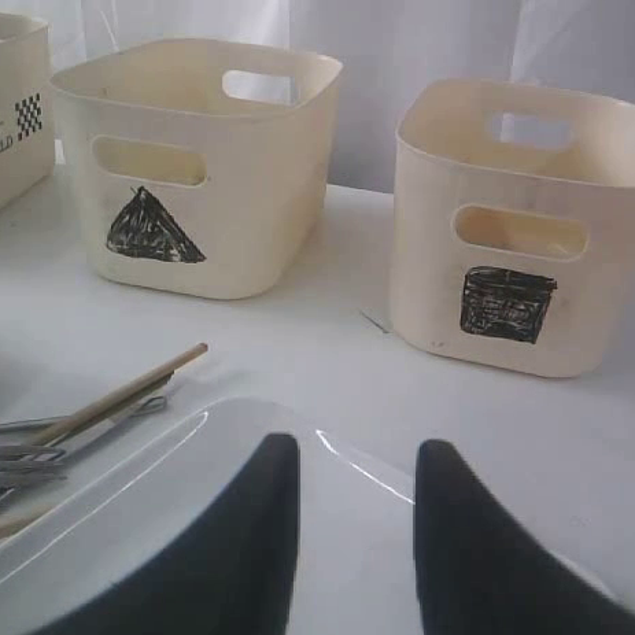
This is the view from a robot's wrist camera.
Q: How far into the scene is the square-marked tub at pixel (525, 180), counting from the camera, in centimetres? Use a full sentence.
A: The estimated depth of the square-marked tub at pixel (525, 180) from the camera is 34.9 centimeters.
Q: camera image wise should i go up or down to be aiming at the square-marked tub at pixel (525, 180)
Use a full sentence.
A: In the camera picture, the jaws need to travel toward the square-marked tub at pixel (525, 180) by going up.
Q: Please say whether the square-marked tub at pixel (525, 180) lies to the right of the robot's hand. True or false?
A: true
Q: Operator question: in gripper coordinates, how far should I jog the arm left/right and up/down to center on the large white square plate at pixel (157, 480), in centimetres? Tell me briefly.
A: Shift 9.7 centimeters left and 12.6 centimeters down.
